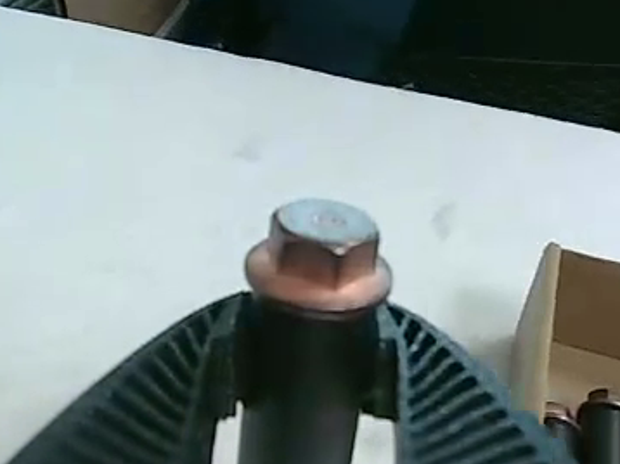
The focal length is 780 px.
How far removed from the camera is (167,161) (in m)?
0.418

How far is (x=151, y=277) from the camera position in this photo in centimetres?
34.7

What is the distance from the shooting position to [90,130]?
43.6 centimetres

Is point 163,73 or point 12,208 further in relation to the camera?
point 163,73

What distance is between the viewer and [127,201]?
0.389 metres

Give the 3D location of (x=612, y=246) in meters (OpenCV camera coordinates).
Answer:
(0.151, 0.007, 0.388)

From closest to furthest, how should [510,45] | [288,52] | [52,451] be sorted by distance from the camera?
1. [52,451]
2. [288,52]
3. [510,45]

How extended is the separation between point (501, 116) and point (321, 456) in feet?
1.264

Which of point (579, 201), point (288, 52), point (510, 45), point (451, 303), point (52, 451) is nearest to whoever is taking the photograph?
point (52, 451)

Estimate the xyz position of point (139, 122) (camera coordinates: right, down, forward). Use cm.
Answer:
(-9.7, -6.3, 44.6)

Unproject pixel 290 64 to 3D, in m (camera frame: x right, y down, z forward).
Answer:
(-0.015, -0.121, 0.562)

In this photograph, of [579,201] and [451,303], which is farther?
[579,201]

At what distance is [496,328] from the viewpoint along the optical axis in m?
0.337

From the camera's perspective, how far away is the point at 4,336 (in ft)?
1.037

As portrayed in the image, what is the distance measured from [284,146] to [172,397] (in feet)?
1.113

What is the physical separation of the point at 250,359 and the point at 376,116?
359 mm

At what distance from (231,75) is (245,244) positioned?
0.168 meters

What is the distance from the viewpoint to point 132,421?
0.329ft

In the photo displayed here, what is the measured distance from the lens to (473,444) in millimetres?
95

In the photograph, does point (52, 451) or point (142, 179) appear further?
point (142, 179)

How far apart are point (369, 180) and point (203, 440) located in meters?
0.320

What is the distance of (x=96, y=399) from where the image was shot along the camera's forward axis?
104 mm
